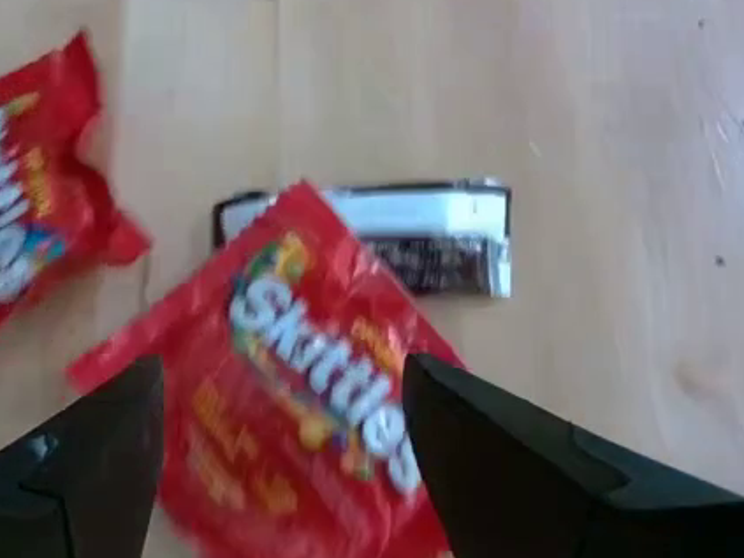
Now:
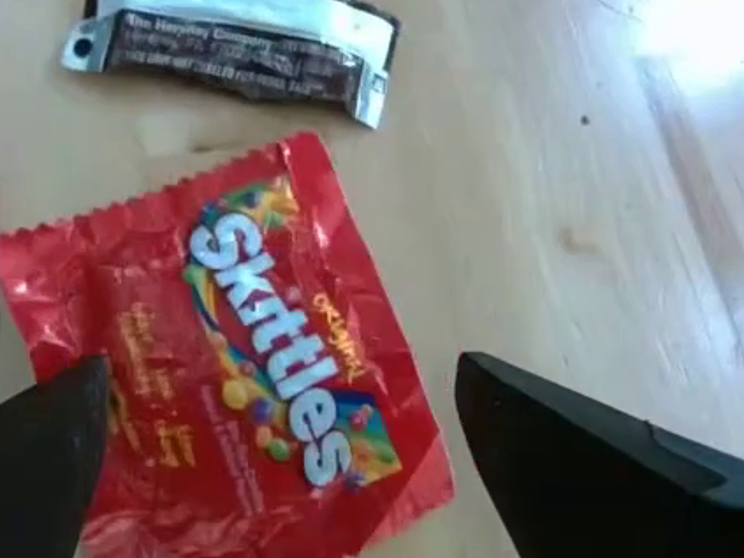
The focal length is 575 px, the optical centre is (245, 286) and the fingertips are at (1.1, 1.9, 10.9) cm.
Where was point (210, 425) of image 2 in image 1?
[298, 466]
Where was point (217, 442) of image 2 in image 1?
[307, 479]
